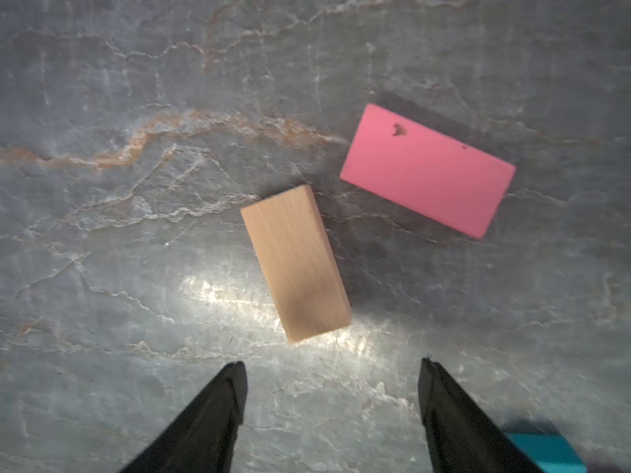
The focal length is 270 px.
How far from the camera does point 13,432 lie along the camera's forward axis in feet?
0.56

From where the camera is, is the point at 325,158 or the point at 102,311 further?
the point at 102,311

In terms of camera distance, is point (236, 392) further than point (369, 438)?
No

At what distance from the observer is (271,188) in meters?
0.12

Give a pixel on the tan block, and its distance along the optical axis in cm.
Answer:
[295,262], 11.3 cm

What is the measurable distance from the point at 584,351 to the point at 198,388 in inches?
7.49

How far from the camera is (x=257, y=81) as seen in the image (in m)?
0.12

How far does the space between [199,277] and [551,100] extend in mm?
172

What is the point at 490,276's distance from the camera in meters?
0.12

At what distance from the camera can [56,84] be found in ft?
0.42

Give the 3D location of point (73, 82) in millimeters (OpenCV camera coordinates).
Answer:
(-111, -66, 127)

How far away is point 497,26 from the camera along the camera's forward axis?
3.93 inches

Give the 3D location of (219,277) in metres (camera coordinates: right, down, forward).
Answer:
(-0.047, 0.019, 0.134)

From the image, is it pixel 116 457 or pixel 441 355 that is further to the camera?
pixel 116 457

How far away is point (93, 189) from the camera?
0.14 meters

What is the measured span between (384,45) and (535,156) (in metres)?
0.08

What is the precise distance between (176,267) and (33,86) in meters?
0.10

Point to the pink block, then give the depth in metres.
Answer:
(428, 170), 0.099 metres

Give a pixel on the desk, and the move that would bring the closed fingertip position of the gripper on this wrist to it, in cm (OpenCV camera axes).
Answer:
(71, 246), offset (-12.9, -4.4, 4.6)

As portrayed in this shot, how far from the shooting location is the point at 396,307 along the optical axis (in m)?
0.12
